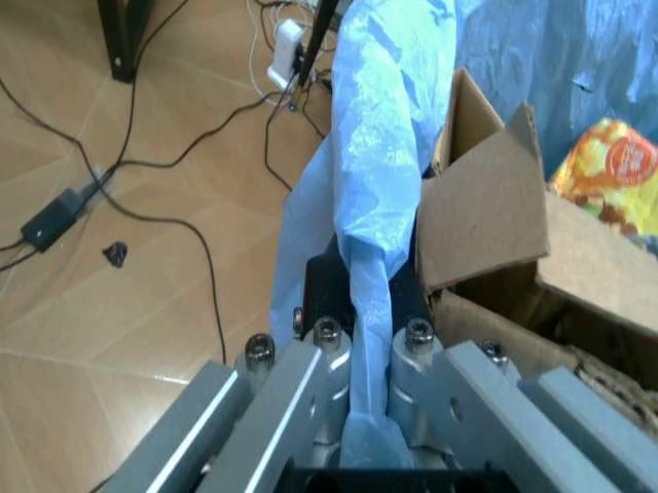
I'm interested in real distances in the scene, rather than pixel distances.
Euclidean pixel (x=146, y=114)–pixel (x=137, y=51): 200 mm
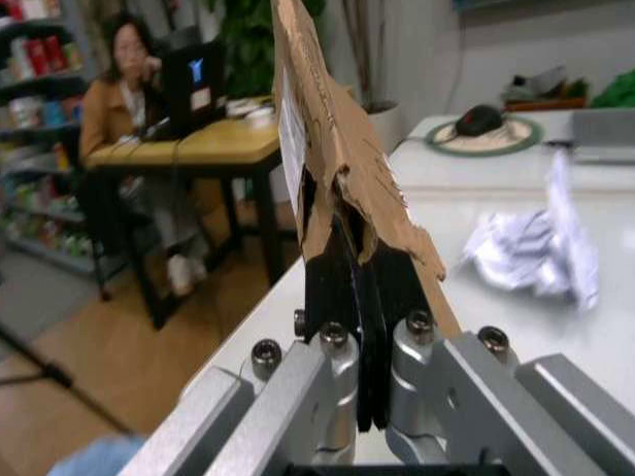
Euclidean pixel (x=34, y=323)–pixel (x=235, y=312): 1381 mm
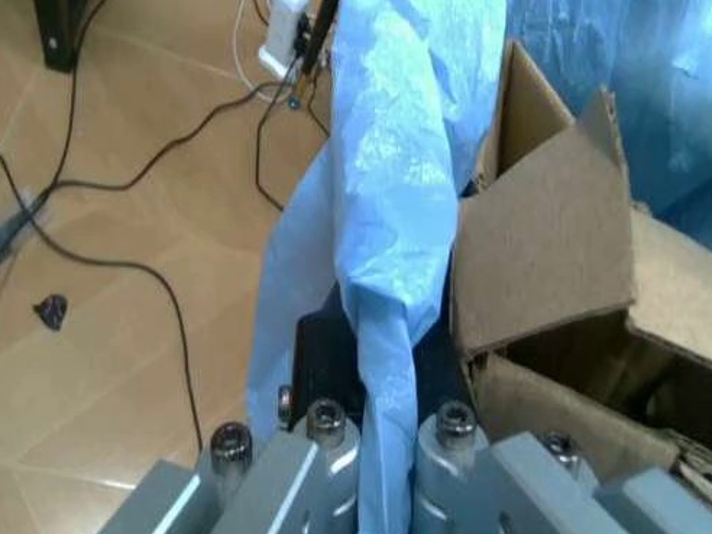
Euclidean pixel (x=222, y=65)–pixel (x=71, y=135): 393 mm
